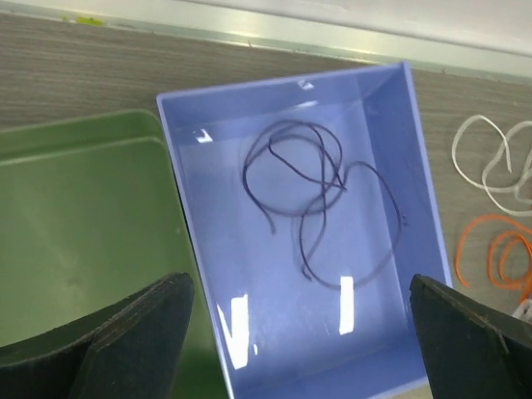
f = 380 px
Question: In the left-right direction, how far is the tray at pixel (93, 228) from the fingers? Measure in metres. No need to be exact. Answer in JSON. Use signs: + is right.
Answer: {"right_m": -0.16}

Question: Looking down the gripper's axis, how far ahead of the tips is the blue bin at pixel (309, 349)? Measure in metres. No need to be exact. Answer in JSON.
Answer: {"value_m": 0.05}

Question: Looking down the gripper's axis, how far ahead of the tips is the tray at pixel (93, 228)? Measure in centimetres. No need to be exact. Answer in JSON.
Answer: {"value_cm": 10}

